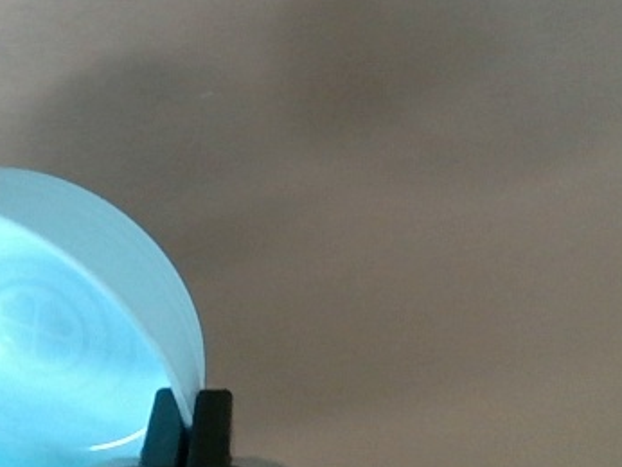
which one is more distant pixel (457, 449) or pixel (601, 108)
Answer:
Pixel (457, 449).
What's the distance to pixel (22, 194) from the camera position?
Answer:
About 15.3cm.
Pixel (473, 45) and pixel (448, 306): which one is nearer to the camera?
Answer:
Pixel (473, 45).
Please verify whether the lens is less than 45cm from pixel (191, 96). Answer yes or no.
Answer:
Yes.
